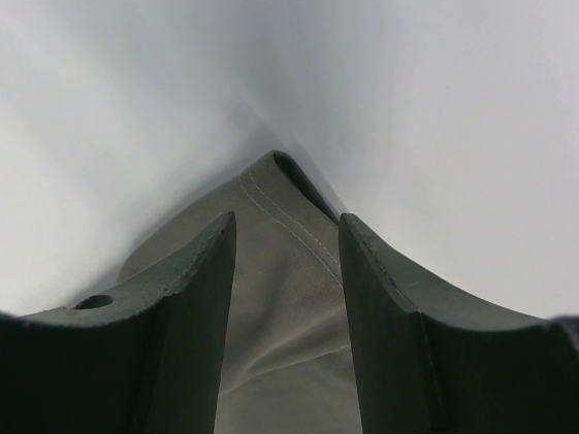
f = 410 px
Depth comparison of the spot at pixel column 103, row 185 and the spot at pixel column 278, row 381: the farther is the spot at pixel column 278, row 381.
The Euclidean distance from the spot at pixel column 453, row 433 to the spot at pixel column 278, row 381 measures 0.185 metres.
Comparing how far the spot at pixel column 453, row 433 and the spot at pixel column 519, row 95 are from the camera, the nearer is the spot at pixel column 453, row 433.
